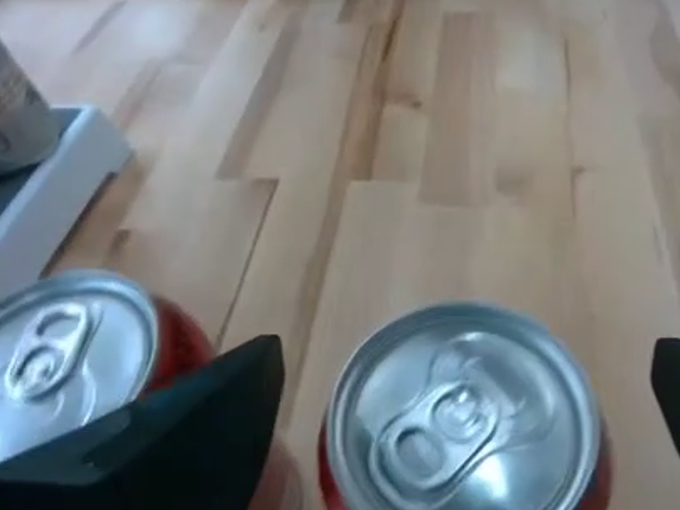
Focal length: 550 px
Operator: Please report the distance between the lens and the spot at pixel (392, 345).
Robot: 4.7 inches
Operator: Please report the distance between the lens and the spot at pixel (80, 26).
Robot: 20.4 inches
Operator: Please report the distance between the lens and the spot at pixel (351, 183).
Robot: 13.1 inches
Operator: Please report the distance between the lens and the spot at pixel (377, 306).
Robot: 10.8 inches
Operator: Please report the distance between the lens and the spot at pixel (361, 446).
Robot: 4.2 inches
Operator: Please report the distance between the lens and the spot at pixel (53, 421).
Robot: 4.9 inches
